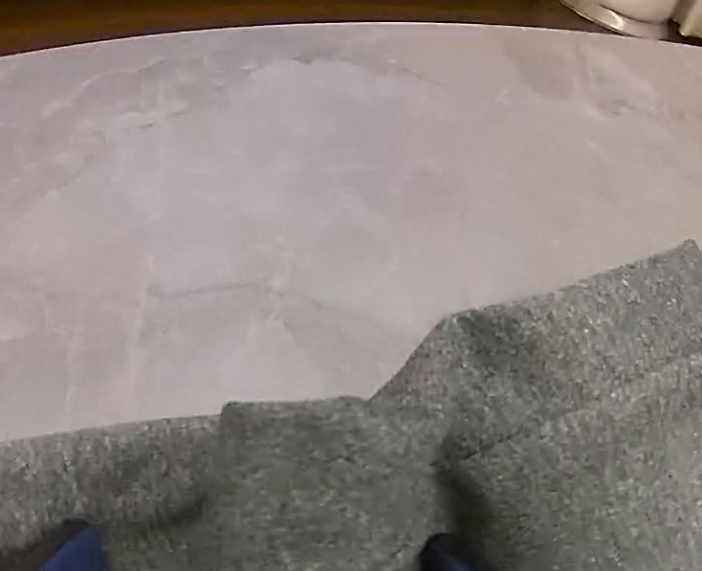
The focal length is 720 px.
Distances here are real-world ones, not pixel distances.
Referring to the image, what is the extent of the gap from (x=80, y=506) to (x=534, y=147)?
24.7 centimetres

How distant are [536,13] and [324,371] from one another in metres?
1.631

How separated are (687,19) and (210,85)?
1.902 meters

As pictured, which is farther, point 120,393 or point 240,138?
point 240,138

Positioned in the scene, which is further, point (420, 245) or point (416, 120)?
point (416, 120)

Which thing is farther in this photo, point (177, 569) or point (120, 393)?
point (120, 393)

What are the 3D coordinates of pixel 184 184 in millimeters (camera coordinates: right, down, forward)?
(-57, -36, 248)

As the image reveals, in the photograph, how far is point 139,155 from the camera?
0.836 ft

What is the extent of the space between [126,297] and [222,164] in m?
0.072

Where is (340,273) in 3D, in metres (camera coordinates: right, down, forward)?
(-0.003, -0.004, 0.233)

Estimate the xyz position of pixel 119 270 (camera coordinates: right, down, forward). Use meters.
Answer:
(-0.071, -0.006, 0.216)

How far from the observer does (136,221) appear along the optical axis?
232mm

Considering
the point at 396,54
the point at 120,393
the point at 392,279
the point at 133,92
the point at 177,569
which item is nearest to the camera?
the point at 177,569

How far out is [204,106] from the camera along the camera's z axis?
0.926 feet

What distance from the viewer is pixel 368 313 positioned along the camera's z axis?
0.224 m

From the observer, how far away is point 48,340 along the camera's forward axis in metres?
0.192

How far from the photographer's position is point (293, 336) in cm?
21.1

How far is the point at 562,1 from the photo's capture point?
5.702ft

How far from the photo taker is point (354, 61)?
33.0 cm

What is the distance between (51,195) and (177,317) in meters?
0.070

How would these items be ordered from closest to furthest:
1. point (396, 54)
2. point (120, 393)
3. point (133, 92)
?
point (120, 393) → point (133, 92) → point (396, 54)

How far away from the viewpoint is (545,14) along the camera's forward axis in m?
1.635

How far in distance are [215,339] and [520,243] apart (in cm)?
12.1
